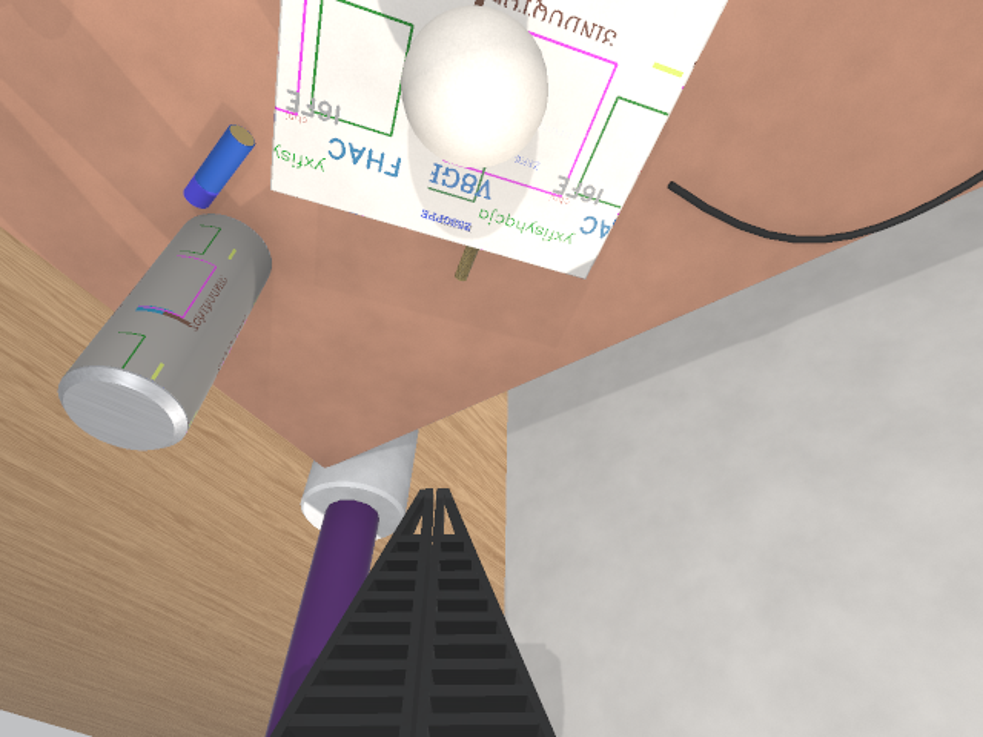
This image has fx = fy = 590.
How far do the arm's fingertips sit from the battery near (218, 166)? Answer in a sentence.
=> Distance is 10.0 inches.
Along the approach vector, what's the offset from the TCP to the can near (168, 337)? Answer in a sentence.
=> I'd say 5.0 inches.
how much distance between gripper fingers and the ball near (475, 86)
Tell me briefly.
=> Estimated at 4.3 inches.
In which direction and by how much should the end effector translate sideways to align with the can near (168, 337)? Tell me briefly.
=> Best guess: 5.1 inches left.
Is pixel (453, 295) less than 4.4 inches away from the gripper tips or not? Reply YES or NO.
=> NO
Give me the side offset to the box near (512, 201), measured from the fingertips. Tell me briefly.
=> Something like 0.8 inches right.
